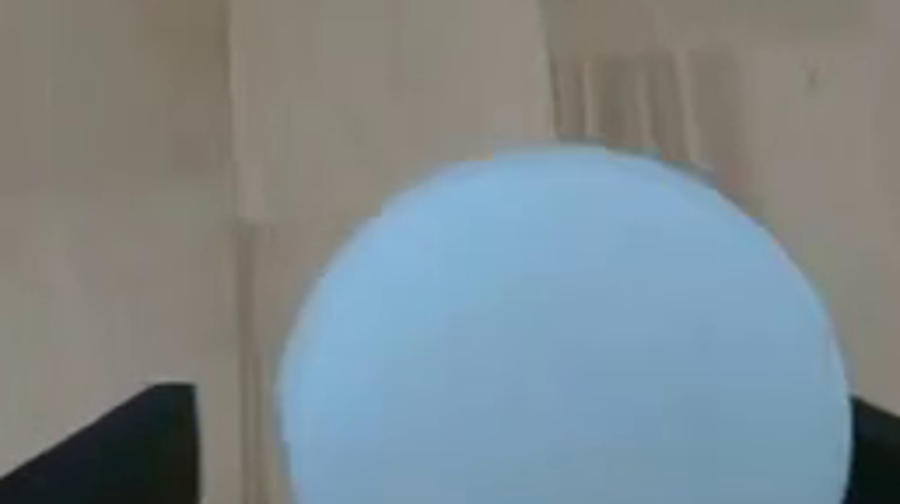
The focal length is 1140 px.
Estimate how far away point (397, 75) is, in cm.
16.8
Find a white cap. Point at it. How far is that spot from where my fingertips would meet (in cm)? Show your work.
Where the fingertips would meet: pixel (495, 440), depth ≈ 11.0 cm
White cap: pixel (565, 386), depth ≈ 8.9 cm
Ahead = object depth - fingertip depth = 8.9 - 11.0 = -2.1 cm
Right of the fingertips ≈ 0.4 cm
Down from the fingertips ≈ -0.8 cm
Straight-line distance = √(ahead² + right² + down²) = √((-2.1)² + 0.4² + (-0.8)²) = 2.3 cm
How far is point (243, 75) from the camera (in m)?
0.17
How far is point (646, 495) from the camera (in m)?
0.09
